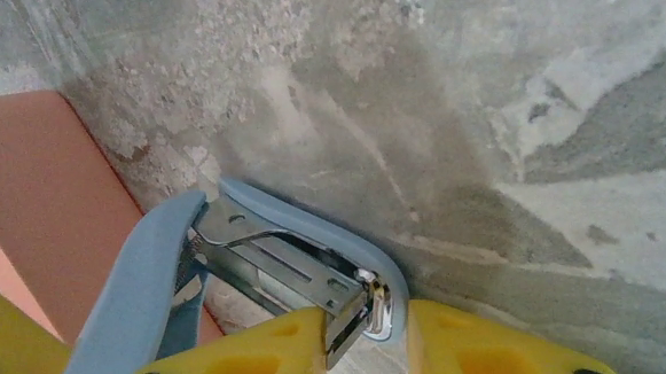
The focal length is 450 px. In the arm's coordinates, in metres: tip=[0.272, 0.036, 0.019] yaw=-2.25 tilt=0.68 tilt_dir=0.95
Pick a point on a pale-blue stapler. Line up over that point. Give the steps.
Pale-blue stapler: at (156, 280)
Going straight down, the gripper lands at: (368, 323)
Gap right in the picture ≈ -0.031 m
Gap up in the picture ≈ 0.013 m
Picture right, in the arm's axes = (cos(yaw), sin(yaw)) = (cos(-2.25), sin(-2.25)) = (-0.628, -0.778)
Picture up, in the arm's axes = (-sin(yaw), cos(yaw)) = (0.778, -0.628)
Move = gap right × picture right + gap up × picture up = -0.031 × (-0.628, -0.778) + 0.013 × (0.778, -0.628) = (0.030, 0.016) m
Goal = tip + move = (0.272, 0.036) + (0.030, 0.016) = (0.302, 0.052) m
Distance to move = √(0.030² + 0.016²) = 0.034 m
Lined up to begin with (within 0.02 m)? 0.034 ≥ 0.02, so no
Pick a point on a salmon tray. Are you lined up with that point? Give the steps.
Salmon tray: at (53, 200)
Going straight down, the gripper lands at: (368, 323)
Gap right in the picture ≈ -0.130 m
Gap up in the picture ≈ -0.011 m (measured in the arm's xy plane; from this camera angle, the point appears above the landing spot)
Picture right, in the arm's axes = (cos(yaw), sin(yaw)) = (cos(-2.25), sin(-2.25)) = (-0.628, -0.778)
Picture up, in the arm's axes = (-sin(yaw), cos(yaw)) = (0.778, -0.628)
Move = gap right × picture right + gap up × picture up = -0.130 × (-0.628, -0.778) + (-0.011) × (0.778, -0.628) = (0.073, 0.108) m
Goal = tip + move = (0.272, 0.036) + (0.073, 0.108) = (0.345, 0.144) m
Distance to move = √(0.073² + 0.108²) = 0.130 m
Lined up (within 0.02 m)? 0.130 ≥ 0.02, so no
